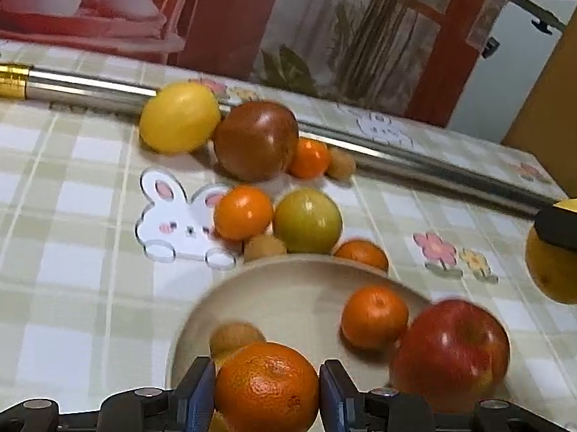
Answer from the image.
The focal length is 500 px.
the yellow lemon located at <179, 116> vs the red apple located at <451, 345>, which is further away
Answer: The yellow lemon
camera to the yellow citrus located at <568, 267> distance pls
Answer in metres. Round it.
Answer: 0.22 metres
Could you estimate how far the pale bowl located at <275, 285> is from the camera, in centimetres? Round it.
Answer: 28 centimetres
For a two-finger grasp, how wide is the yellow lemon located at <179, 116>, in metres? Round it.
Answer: 0.06 metres
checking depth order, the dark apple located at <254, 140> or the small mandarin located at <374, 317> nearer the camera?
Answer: The small mandarin
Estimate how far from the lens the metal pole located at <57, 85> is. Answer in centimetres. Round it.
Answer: 37 centimetres
